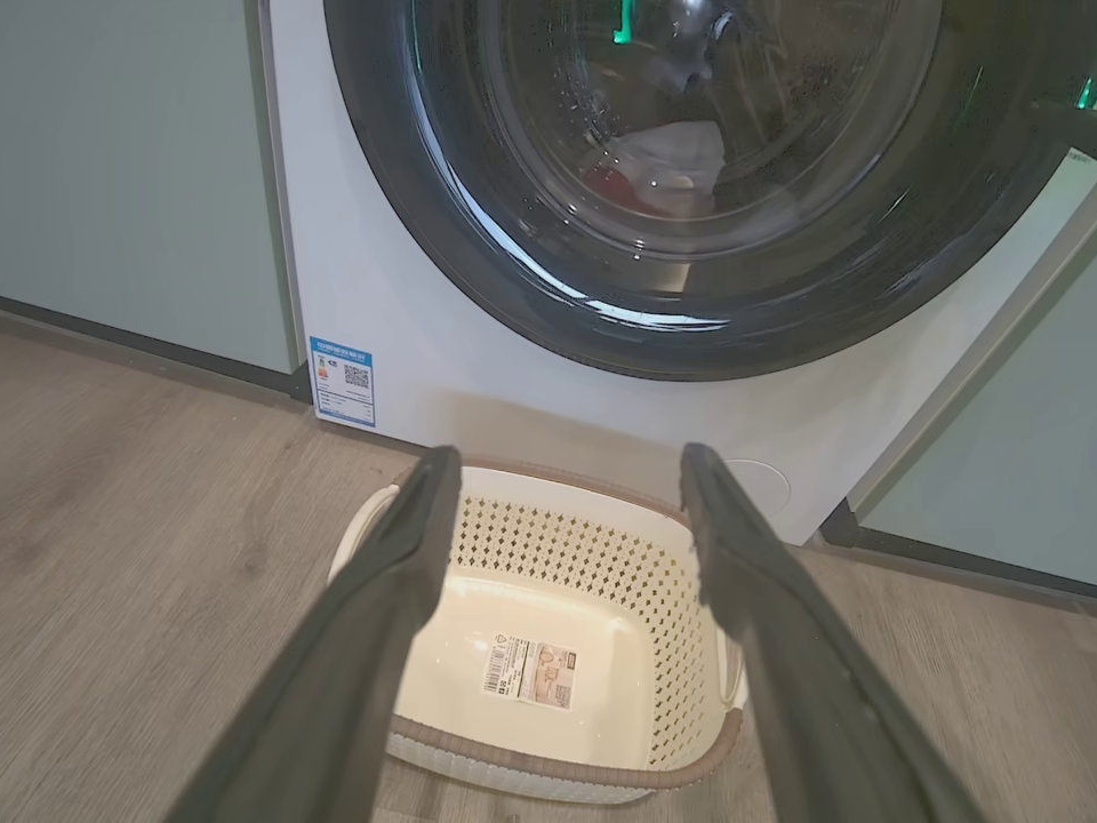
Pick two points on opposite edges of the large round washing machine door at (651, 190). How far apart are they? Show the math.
True span ≈ 46.0 cm
Opposite edges: (382, 190), (1041, 190)
Span in pixels = 1041 - 382 = 659 px
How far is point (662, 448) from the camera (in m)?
0.602
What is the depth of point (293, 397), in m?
0.680
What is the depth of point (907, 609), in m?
0.673
